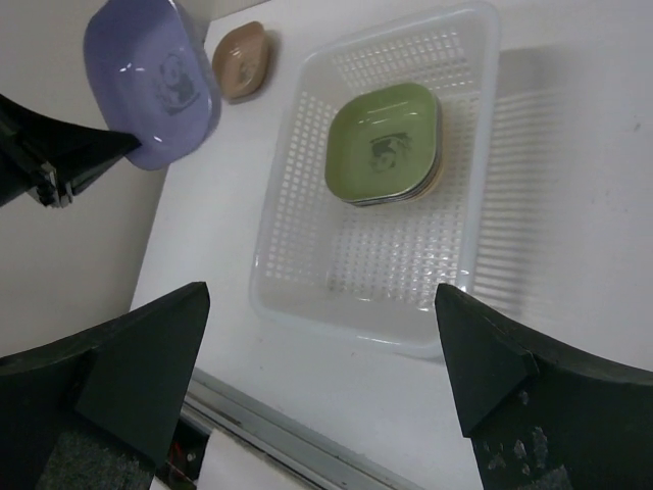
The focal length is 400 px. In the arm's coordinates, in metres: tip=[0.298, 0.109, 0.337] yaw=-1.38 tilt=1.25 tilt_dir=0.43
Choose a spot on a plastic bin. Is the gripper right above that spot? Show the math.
Plastic bin: at (343, 271)
Spot straight below the gripper: (518, 340)
Offset right in the image ≈ -0.206 m
Offset up in the image ≈ 0.096 m
Image right, in the arm's axes = (cos(yaw), sin(yaw)) = (cos(-1.38), sin(-1.38)) = (0.190, -0.982)
Image up, in the arm's axes = (-sin(yaw), cos(yaw)) = (0.982, 0.190)
Move = offset right × image right + offset up × image up = -0.206 × (0.190, -0.982) + 0.096 × (0.982, 0.190) = (0.055, 0.221) m
Target = tip + move = (0.298, 0.109) + (0.055, 0.221) = (0.353, 0.330) m
Distance to move = √(0.055² + 0.221²) = 0.228 m
Lined up (within 0.02 m)? 0.228 ≥ 0.02, so no
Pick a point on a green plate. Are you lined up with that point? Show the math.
Green plate: at (382, 147)
Spot straight below the gripper: (518, 340)
Offset right in the image ≈ -0.122 m
Offset up in the image ≈ 0.234 m
Image right, in the arm's axes = (cos(yaw), sin(yaw)) = (cos(-1.38), sin(-1.38)) = (0.190, -0.982)
Image up, in the arm's axes = (-sin(yaw), cos(yaw)) = (0.982, 0.190)
Move = offset right × image right + offset up × image up = -0.122 × (0.190, -0.982) + 0.234 × (0.982, 0.190) = (0.207, 0.164) m
Target = tip + move = (0.298, 0.109) + (0.207, 0.164) = (0.505, 0.273) m
Distance to move = √(0.207² + 0.164²) = 0.264 m
Lined up (within 0.02 m)? 0.264 ≥ 0.02, so no
